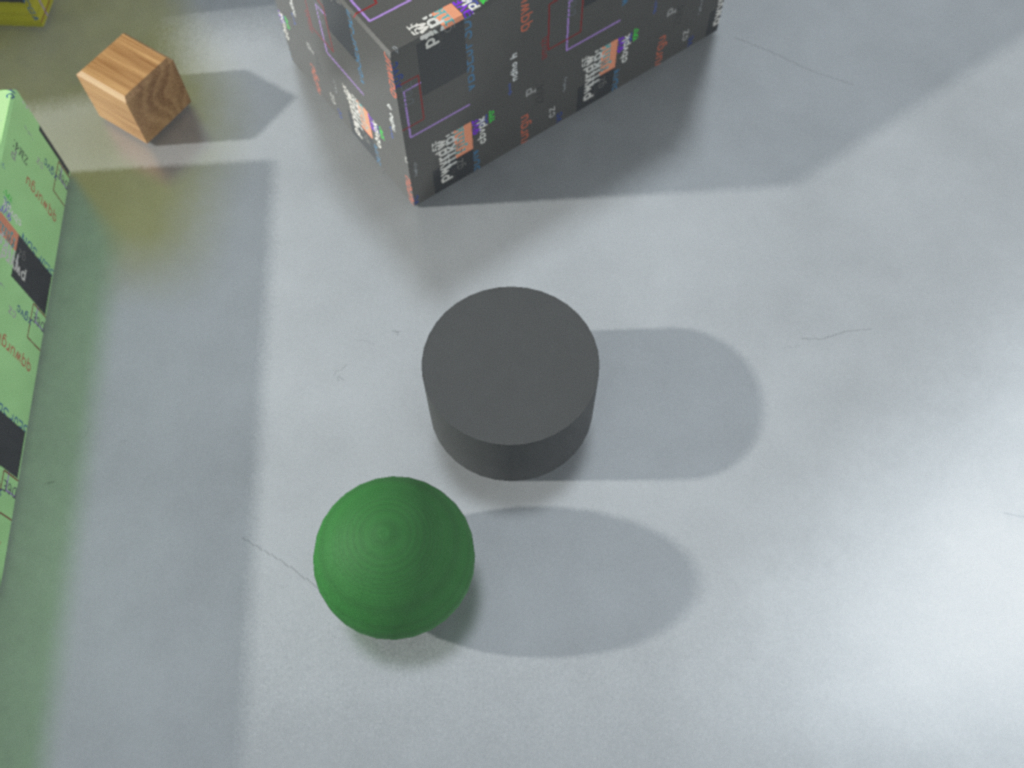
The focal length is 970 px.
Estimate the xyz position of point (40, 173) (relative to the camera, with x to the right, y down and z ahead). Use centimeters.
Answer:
(-14.4, -6.4, 29.7)

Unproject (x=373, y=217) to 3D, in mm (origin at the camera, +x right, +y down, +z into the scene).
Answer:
(-44, -53, 310)

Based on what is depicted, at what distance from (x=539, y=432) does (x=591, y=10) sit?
0.132 m

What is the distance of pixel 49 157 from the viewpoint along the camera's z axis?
0.996ft

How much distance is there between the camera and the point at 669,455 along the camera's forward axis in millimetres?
273

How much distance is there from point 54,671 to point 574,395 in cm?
15.1

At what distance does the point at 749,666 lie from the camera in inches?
9.76

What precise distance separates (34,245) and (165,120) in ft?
0.210

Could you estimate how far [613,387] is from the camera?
28.3cm

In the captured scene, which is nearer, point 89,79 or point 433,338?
point 433,338

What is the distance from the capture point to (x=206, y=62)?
0.340 meters

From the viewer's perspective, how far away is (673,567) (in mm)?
259

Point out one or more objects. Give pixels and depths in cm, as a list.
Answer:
- cube [135,87]: 30.7 cm
- cylinder [510,382]: 25.5 cm

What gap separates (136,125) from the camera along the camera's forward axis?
315 mm

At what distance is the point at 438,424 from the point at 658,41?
157 mm

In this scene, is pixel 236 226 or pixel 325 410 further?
pixel 236 226

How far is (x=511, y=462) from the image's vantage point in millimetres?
258

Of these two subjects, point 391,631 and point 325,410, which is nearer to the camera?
point 391,631
